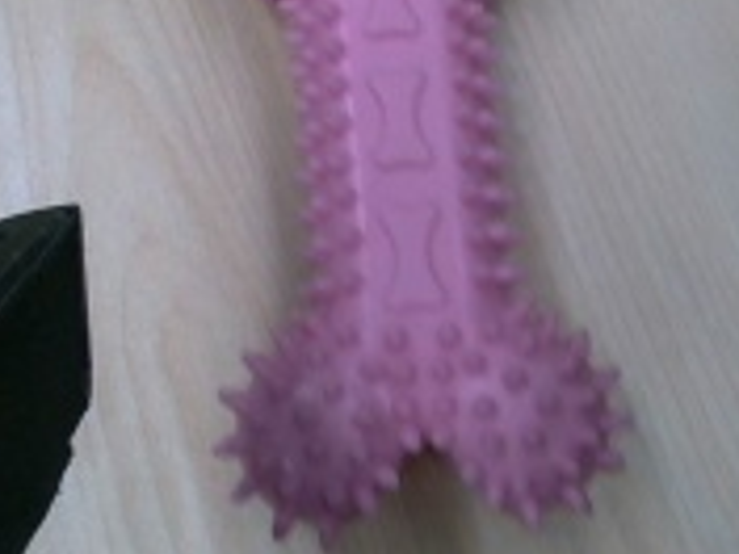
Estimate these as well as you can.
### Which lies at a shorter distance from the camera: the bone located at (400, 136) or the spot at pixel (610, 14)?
The bone located at (400, 136).

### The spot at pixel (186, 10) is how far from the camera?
16.6 centimetres.

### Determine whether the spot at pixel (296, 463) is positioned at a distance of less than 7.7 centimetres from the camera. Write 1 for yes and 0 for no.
0

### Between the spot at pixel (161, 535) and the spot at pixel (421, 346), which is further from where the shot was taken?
The spot at pixel (161, 535).

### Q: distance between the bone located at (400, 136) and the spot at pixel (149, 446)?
6.8 centimetres.

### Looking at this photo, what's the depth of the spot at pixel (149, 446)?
15.5 centimetres.

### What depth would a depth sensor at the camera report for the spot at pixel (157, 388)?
15.7 centimetres.

